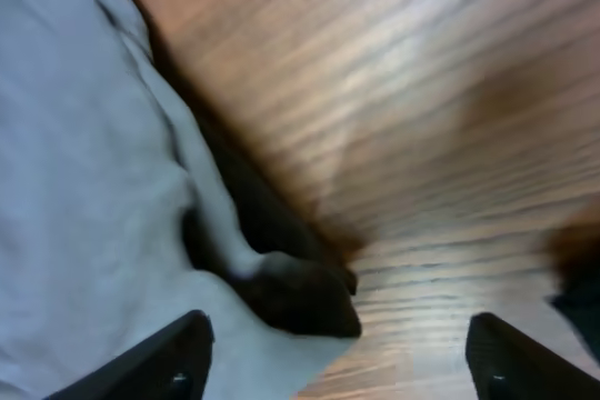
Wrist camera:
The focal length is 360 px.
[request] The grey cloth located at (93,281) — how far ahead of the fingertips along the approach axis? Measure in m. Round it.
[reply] 0.10 meters ahead.
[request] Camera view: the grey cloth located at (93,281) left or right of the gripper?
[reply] Going by the photo, left.
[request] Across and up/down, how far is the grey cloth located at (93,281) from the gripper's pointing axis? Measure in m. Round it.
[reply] It's 0.15 meters to the left and 0.06 meters down in the gripper's frame.
